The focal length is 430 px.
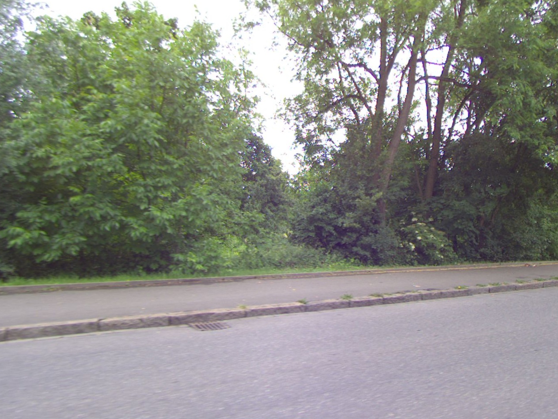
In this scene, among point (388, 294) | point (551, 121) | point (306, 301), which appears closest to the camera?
point (306, 301)

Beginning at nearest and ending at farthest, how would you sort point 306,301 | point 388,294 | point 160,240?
point 306,301
point 388,294
point 160,240

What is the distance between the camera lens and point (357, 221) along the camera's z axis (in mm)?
13631

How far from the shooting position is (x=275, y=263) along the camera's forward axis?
38.7 ft

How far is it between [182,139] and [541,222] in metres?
14.1

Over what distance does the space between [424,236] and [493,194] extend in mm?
4560

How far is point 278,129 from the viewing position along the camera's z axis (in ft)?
57.8

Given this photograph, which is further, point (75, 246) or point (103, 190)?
point (103, 190)

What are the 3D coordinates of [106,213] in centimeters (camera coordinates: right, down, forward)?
(-352, 9, 904)

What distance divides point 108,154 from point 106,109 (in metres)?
1.81

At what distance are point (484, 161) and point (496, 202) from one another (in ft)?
5.29

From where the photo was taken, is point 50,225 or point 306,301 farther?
point 50,225

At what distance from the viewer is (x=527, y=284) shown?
36.2ft

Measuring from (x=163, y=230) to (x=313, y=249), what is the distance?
4.81 m

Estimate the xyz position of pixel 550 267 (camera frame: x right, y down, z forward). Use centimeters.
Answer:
(856, 176, 1332)

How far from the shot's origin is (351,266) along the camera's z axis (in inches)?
458

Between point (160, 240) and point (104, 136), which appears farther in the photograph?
point (160, 240)

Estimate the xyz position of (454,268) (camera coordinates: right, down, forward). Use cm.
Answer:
(508, 163, 1235)

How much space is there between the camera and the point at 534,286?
34.9ft

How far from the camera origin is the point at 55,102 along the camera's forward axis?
9251 millimetres

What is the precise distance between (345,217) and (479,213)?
674 centimetres

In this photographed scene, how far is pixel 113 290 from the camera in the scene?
789 cm

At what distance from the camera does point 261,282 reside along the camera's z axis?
9065 millimetres
